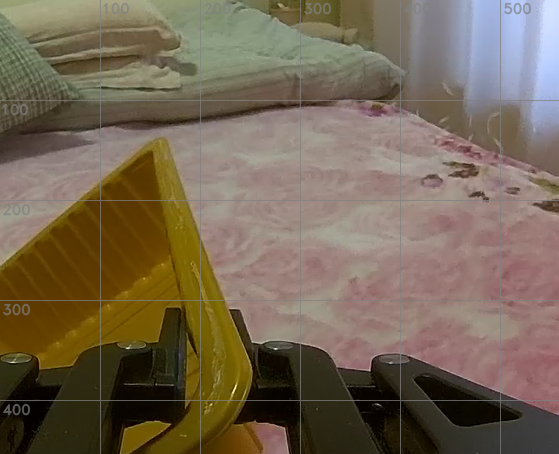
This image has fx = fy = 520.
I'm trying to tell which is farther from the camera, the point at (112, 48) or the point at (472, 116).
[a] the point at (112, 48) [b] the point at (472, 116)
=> b
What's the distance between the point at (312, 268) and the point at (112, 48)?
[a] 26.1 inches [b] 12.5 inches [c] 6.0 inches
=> a
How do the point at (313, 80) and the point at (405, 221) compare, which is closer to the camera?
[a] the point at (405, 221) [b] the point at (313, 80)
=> a
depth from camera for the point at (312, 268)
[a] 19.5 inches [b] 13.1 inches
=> a
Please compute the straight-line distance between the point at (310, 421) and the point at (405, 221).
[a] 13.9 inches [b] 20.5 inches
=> b
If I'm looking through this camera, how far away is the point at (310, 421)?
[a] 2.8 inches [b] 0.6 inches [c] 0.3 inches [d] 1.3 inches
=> a
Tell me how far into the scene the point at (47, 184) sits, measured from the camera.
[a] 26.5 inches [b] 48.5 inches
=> a
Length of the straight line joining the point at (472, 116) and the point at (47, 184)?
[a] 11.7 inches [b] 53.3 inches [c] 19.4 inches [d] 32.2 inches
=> b
